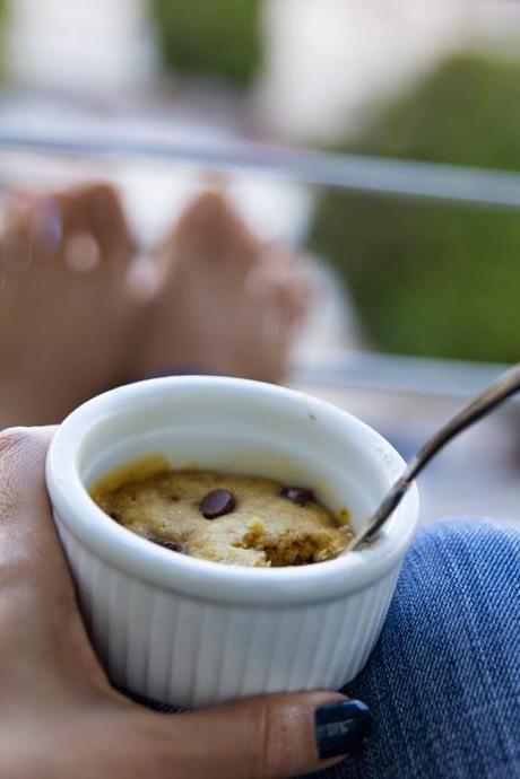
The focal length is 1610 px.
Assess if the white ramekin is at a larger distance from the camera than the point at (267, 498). no
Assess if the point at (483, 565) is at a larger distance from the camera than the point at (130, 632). yes
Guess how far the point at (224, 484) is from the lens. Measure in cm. 43
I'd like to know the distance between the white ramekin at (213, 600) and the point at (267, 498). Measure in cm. 7
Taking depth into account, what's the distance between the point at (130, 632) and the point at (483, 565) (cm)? 12
